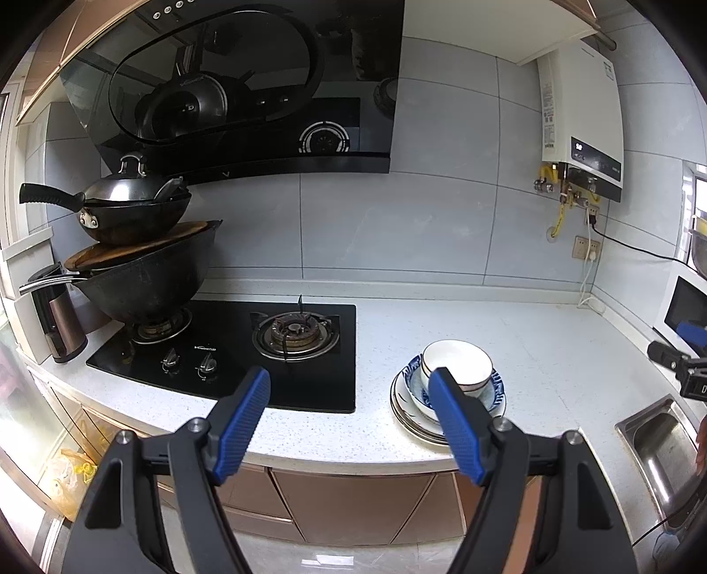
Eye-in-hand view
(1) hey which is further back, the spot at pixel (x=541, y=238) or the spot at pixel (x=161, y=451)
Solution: the spot at pixel (x=541, y=238)
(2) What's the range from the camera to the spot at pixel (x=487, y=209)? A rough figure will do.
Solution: 73 centimetres
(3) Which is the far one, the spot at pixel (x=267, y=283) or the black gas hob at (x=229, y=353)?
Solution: the spot at pixel (x=267, y=283)
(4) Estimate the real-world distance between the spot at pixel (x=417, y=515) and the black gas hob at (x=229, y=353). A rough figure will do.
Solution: 61 centimetres
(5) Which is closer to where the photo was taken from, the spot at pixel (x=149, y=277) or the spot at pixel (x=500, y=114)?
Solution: the spot at pixel (x=149, y=277)
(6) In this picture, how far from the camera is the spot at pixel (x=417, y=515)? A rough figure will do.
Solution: 50 centimetres
